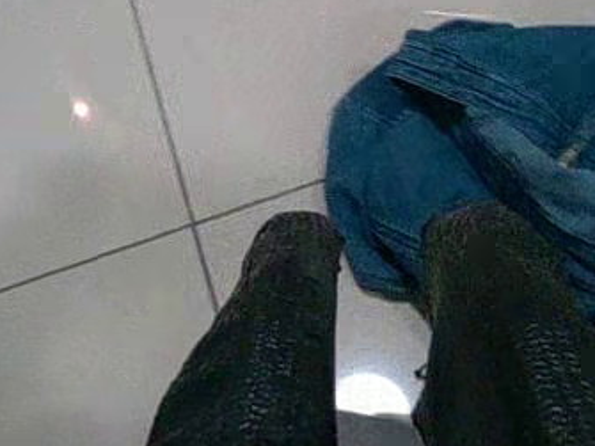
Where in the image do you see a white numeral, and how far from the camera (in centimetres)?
I'd need a view that shows the white numeral, and this one doesn't.

depth of the point at 118,272
[centimetres]
approximately 65.9 cm

